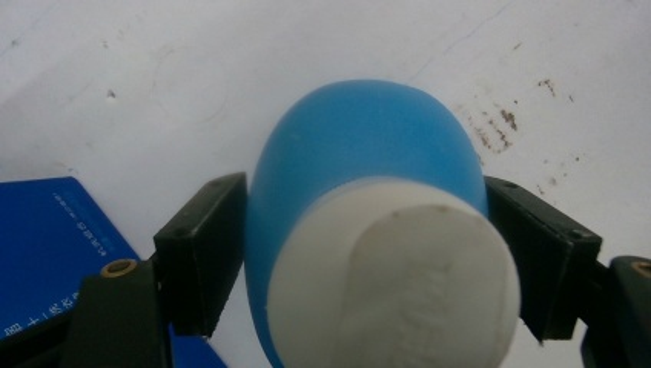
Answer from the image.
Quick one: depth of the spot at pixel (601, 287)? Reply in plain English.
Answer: Depth: 6.7 cm.
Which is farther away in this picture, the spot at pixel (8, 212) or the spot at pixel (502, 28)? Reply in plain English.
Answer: The spot at pixel (502, 28) is the more distant one.
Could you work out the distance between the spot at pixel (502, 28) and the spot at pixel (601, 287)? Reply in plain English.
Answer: They're about 20.3 cm apart.
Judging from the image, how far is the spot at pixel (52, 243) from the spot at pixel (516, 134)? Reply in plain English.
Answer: It comes to 28.9 cm.
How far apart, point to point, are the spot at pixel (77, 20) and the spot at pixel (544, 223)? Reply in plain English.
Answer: They're about 28.0 cm apart.
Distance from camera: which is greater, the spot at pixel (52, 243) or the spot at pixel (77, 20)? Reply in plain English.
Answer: Probably the spot at pixel (77, 20).
